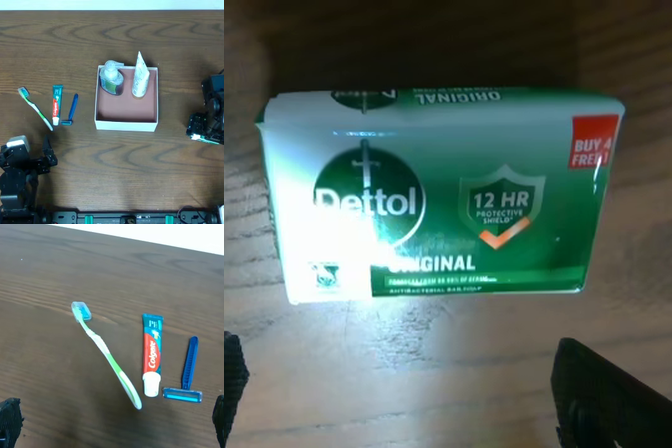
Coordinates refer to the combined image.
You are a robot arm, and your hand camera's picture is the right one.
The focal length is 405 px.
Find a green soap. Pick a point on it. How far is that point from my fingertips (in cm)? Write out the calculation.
Where the fingertips would meet: pixel (391, 370), depth ≈ 9.5 cm
Green soap: pixel (439, 192), depth ≈ 10.0 cm
Forward = object depth − fingertip depth = 10.0 − 9.5 = 0.5 cm
Right of the fingertips ≈ 1.2 cm
Down from the fingertips ≈ -4.2 cm
Distance = √(forward² + right² + down²) = √(0.5² + 1.2² + (-4.2)²) = 4.4 cm
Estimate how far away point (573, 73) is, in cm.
11.5
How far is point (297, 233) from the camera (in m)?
0.105
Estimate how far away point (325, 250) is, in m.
0.107
